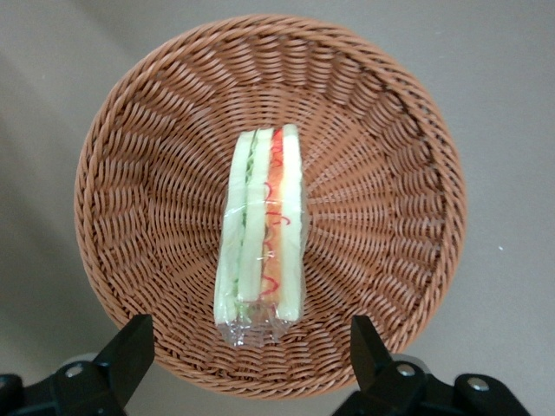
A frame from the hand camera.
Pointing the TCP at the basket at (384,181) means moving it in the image up.
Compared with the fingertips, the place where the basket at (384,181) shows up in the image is higher.
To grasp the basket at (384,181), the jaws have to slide right.
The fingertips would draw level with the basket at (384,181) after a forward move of 12.8 centimetres.
